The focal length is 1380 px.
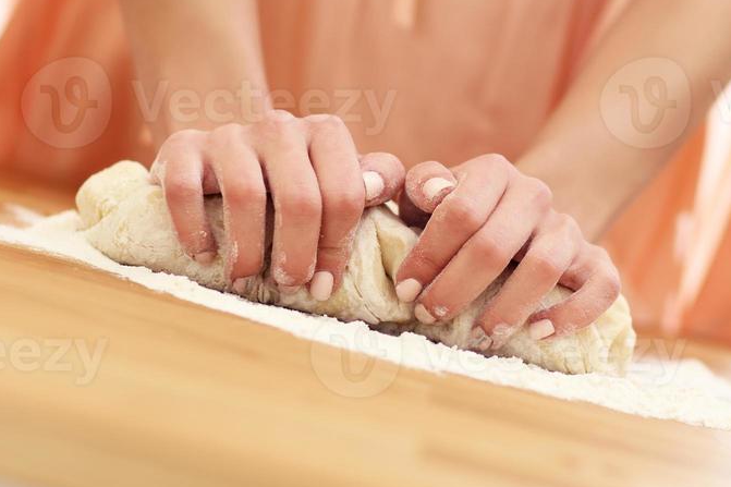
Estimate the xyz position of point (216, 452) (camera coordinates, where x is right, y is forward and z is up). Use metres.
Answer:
(-0.03, 0.33, -0.05)

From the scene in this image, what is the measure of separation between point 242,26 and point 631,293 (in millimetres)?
512

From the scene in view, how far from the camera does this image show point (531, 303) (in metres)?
0.67

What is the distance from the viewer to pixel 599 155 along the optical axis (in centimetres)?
94

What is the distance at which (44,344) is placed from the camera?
0.40 metres

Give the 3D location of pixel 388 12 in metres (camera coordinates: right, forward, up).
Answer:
(0.02, 1.20, 0.20)

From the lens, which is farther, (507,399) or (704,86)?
(704,86)

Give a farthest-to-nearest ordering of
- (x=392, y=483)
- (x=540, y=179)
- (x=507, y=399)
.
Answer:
(x=540, y=179) > (x=507, y=399) > (x=392, y=483)

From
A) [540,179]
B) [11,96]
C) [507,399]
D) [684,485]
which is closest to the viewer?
[684,485]

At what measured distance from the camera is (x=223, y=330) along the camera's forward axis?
20.8 inches

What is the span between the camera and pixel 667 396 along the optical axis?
691 millimetres

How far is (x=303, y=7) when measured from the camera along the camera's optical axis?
1.24m

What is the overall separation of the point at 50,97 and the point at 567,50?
0.46m

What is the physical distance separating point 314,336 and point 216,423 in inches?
8.9

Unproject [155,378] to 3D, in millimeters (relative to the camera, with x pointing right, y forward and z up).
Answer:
(-59, 394, -37)

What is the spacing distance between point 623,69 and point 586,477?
0.62m

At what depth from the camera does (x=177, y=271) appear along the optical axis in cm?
70

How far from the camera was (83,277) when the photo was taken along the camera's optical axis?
60cm

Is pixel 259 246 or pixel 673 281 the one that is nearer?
pixel 259 246

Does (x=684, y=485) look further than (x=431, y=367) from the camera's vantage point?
No

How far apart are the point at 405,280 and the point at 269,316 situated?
0.08 meters

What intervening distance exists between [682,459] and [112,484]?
26 centimetres

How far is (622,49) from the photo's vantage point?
101 cm
